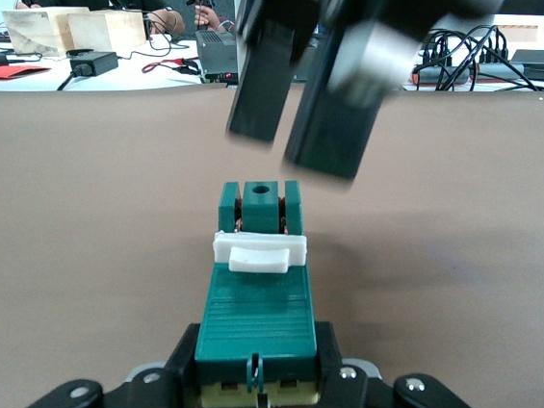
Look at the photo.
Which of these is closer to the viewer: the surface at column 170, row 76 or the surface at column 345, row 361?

The surface at column 345, row 361.

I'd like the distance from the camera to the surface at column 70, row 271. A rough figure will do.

0.21 metres.

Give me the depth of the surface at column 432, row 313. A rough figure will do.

0.18 metres.

